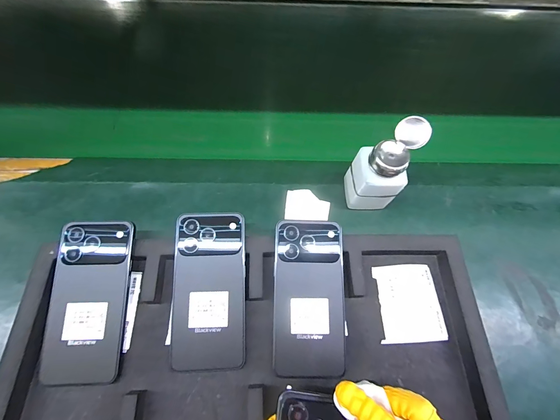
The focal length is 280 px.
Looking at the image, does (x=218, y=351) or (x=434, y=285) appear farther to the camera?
(x=434, y=285)

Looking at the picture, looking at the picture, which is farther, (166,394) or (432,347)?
(432,347)

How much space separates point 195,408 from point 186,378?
0.094ft

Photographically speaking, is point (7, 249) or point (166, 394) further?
point (7, 249)

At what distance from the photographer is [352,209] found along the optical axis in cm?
37.3

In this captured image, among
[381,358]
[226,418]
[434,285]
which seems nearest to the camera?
[226,418]

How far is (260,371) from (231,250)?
5.06 inches

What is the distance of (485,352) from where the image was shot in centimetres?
28.6

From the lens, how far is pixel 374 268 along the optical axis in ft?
1.109

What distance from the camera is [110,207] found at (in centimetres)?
36.2

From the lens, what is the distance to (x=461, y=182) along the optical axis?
0.402 meters

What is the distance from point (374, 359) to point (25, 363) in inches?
13.63

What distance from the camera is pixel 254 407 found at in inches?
10.17

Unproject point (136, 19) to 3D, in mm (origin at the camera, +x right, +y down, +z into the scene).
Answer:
(-285, -377, 550)

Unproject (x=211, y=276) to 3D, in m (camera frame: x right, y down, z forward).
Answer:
(-0.075, 0.072, 0.301)

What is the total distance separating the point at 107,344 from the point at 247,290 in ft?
0.485

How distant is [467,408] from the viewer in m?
0.288

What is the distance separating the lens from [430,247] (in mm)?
333

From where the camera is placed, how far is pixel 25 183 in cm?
37.7

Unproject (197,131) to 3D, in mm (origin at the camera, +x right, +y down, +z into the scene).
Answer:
(-143, -137, 484)

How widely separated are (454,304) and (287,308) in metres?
0.192

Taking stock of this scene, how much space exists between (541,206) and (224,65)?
645mm

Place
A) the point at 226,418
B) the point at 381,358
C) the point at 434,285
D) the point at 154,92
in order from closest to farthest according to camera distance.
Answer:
1. the point at 226,418
2. the point at 381,358
3. the point at 434,285
4. the point at 154,92
